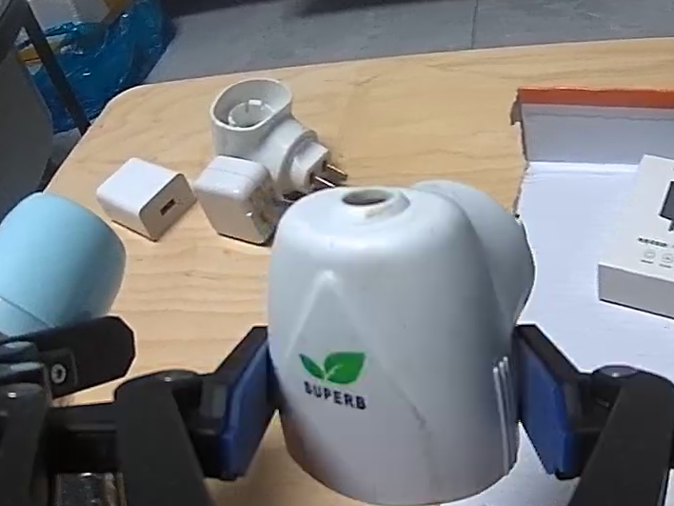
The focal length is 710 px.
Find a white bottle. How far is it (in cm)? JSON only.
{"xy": [386, 324], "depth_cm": 10.6}
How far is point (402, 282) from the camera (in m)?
0.11
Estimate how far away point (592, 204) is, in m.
0.35
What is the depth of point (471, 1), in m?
1.34
